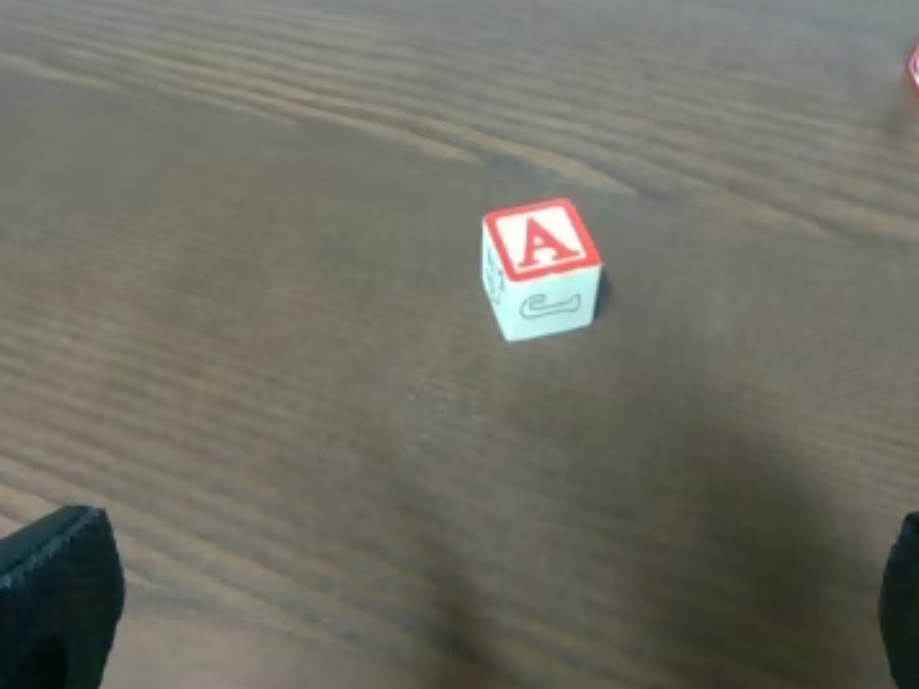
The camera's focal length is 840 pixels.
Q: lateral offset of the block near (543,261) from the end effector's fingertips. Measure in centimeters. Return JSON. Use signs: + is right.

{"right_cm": 1.5}

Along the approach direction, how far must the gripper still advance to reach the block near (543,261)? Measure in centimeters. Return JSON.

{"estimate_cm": 15.5}

